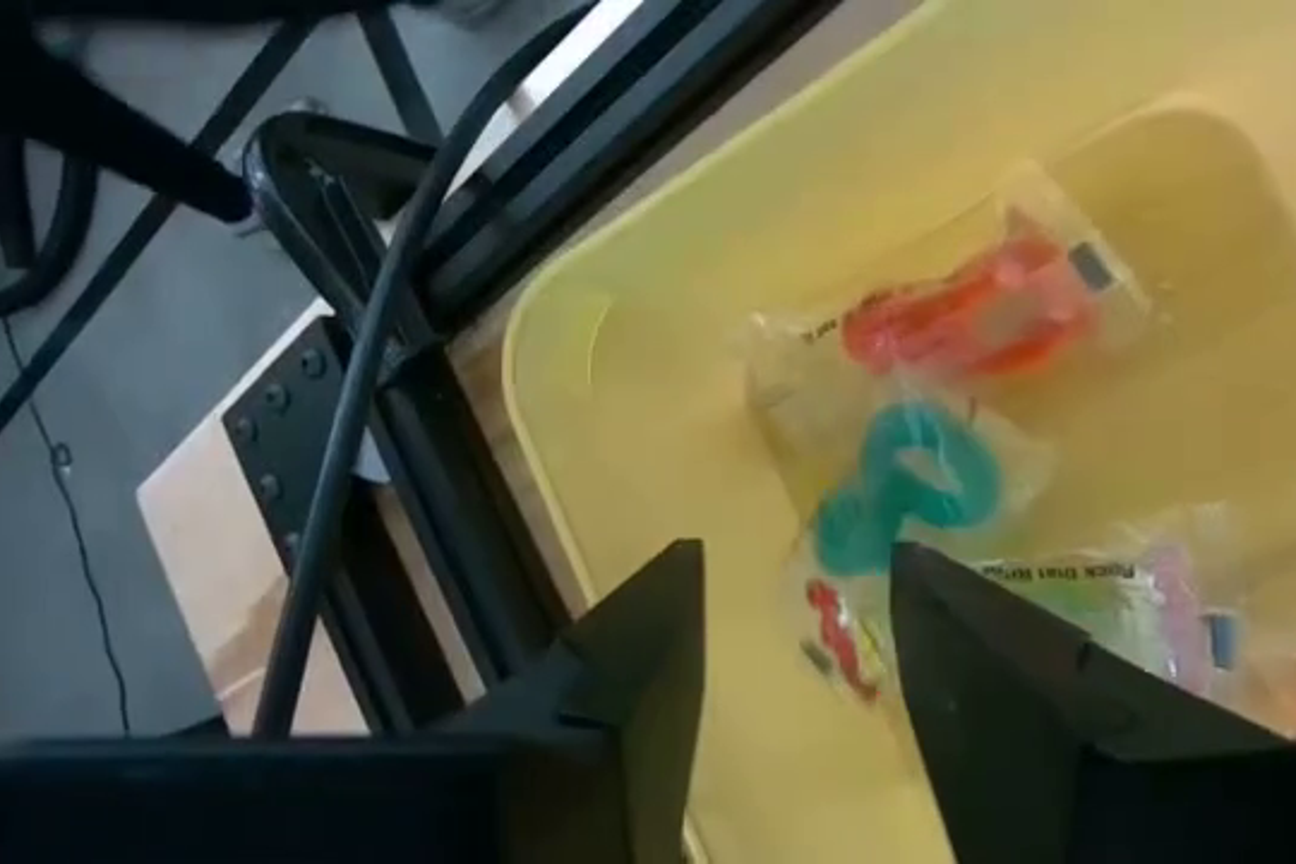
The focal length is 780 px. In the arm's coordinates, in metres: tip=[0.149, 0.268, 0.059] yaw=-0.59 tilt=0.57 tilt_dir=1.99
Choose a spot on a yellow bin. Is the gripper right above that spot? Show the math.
Yellow bin: at (1258, 130)
Going straight down, the gripper lands at: (896, 525)
Offset right in the image ≈ 0.058 m
Offset up in the image ≈ 0.069 m
Image right, in the arm's axes = (cos(yaw), sin(yaw)) = (cos(-0.59), sin(-0.59)) = (0.831, -0.556)
Image up, in the arm's axes = (-sin(yaw), cos(yaw)) = (0.556, 0.831)
Move = offset right × image right + offset up × image up = 0.058 × (0.831, -0.556) + 0.069 × (0.556, 0.831) = (0.087, 0.025) m
Target = tip + move = (0.149, 0.268) + (0.087, 0.025) = (0.236, 0.293) m
Length of the move = √(0.087² + 0.025²) = 0.091 m
Lined up (within 0.02 m)? 0.091 ≥ 0.02, so no
